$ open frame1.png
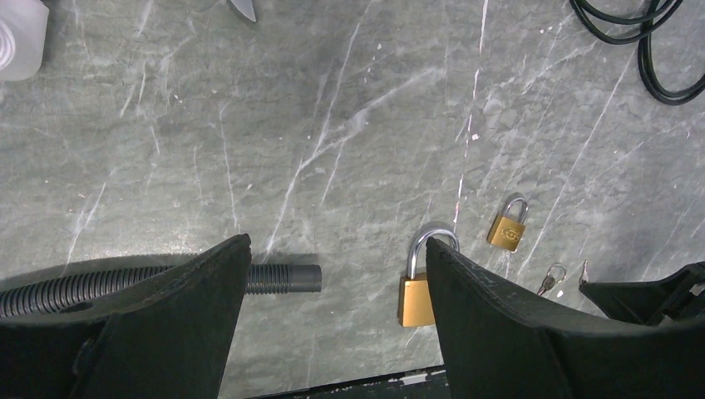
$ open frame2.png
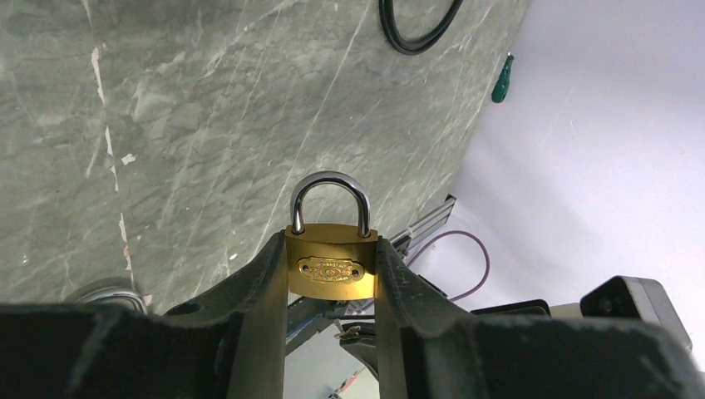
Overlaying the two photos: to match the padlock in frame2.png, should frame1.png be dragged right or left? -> Left.
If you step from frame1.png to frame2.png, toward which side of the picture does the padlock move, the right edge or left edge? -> Left edge.
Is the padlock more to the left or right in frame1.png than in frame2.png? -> Right.
